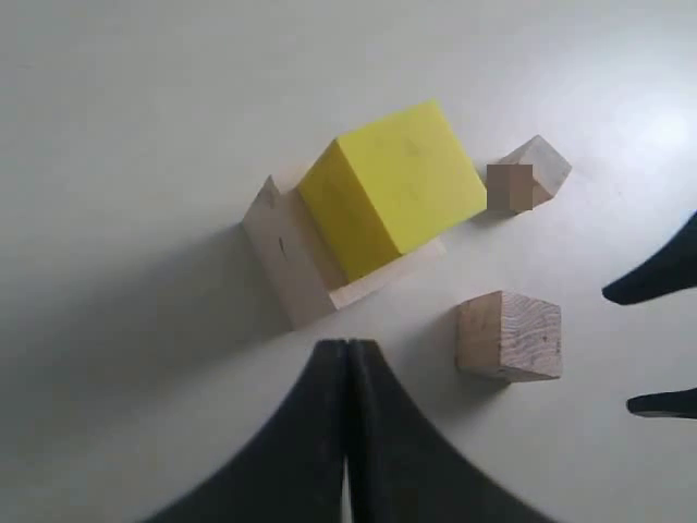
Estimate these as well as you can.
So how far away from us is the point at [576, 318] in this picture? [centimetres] 43.5 centimetres
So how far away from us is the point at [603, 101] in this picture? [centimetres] 52.9 centimetres
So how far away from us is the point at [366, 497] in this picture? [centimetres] 7.1 centimetres
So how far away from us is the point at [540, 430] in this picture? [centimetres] 39.2 centimetres
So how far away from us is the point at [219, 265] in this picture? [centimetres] 33.9 centimetres
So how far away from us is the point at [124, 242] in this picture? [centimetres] 32.2 centimetres
